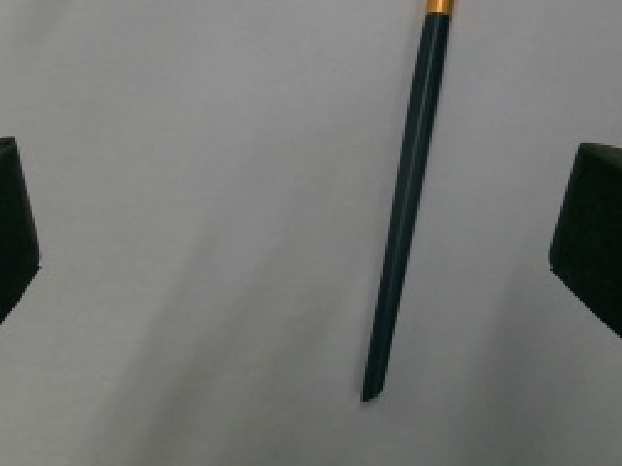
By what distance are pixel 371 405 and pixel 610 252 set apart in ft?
0.277

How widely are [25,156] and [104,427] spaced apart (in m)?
0.085

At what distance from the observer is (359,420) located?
0.151m

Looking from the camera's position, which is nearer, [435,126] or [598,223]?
[598,223]

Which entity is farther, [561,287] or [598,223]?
[561,287]

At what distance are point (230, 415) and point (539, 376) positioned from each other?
85 millimetres

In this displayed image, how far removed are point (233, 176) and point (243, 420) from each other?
0.070 metres

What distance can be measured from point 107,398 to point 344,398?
68mm

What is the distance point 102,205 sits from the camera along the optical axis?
0.513ft

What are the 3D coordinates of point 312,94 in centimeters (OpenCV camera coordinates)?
(0.0, -4.1, 15.9)

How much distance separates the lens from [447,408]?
0.497 feet

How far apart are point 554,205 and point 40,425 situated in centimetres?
16.0

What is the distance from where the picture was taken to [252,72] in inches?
6.29

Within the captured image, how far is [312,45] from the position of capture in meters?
0.160

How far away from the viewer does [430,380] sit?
0.499 ft

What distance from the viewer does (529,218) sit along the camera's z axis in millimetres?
156

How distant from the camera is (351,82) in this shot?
16.0cm

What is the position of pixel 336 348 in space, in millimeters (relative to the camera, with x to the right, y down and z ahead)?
(7, 32, 153)

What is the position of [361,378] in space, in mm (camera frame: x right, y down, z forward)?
(14, 40, 152)

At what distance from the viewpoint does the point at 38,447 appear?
0.492 ft

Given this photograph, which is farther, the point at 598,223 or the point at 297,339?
the point at 297,339
